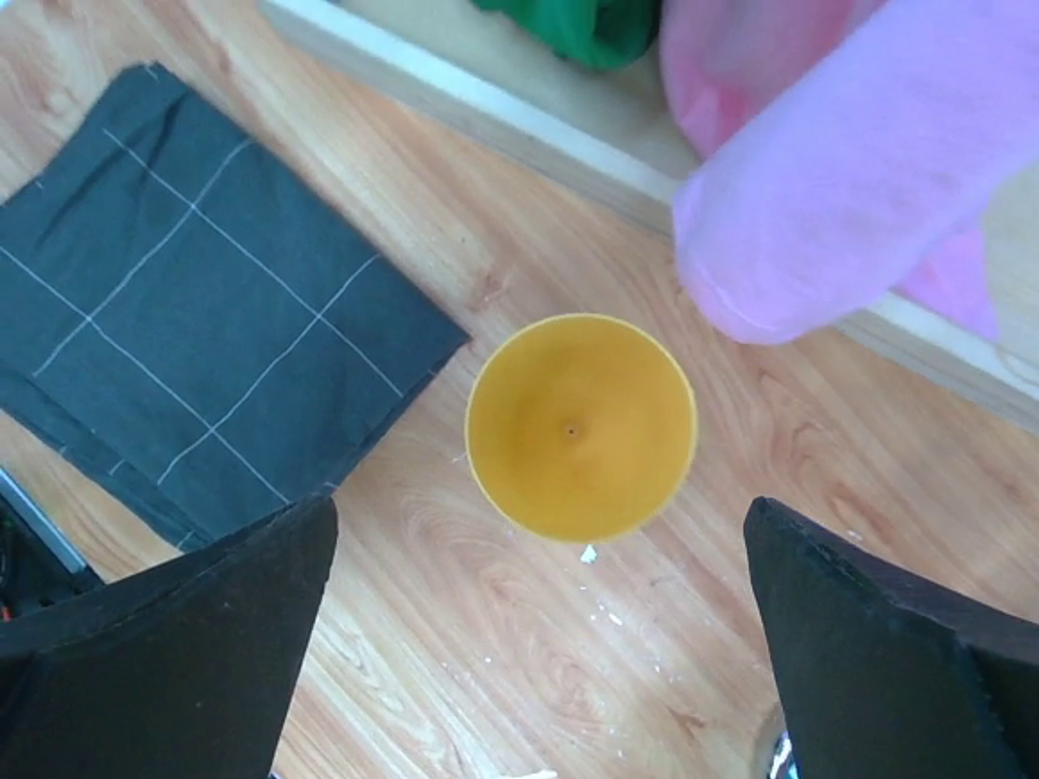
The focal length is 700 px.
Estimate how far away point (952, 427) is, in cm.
42.0
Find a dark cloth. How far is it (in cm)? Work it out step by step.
Pixel: (212, 344)
Edges: (70, 461), (307, 190)
Size in the image = √((307 - 70)² + (461 - 190)²) = 360 px
Physical size ≈ 20.4 cm
Distance = focal length × physical size / size in the image = 700 × 20.4 / 360 = 39.7 cm
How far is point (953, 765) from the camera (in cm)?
7.2
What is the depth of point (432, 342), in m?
0.403
